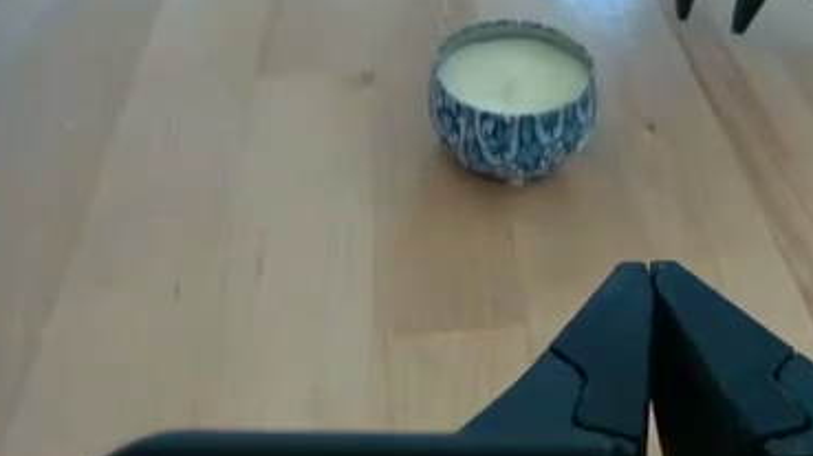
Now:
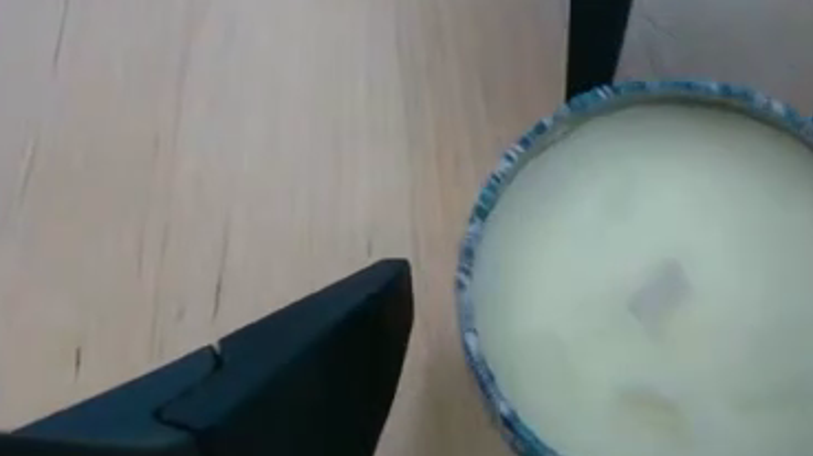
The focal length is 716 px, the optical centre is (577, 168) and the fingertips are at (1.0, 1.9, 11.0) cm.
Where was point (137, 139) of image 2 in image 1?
[212, 181]
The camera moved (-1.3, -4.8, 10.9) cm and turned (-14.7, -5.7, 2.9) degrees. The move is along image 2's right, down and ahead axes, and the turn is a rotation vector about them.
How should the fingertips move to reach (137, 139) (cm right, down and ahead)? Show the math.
Same point in image 1: (212, 181)
Lens distortion: small
With the camera's turn undone = (212, 181) rotated by (14.7, 5.7, -2.9) degrees = (287, 14)
Shift in x = 287 − 137 = 150 px
Pixels from centre = 287 − 577 = -290 px
Depth = (focal length × move right − pixels from centre × move ahead) / shift = (716 × (-1.3) − (-290) × 10.9) / 150 = (-930.8 − (-3161)) / 150 = 2230.2 / 150 = 14.9 cm
Right of the camera = (x − centre x) × depth / focal length = (137 − 577) × 14.9 / 716 = -9.2 cm
Down from the camera = (y − centre y) × depth / focal length = (139 − 168) × 14.9 / 716 = -0.6 cm
Offset = (right, down, depth) − fingertips = (-9.2, -0.6, 14.9) − (1.0, 1.9, 11.0) = (-10.2, -2.5, 3.9) cm
Between the fingers? no
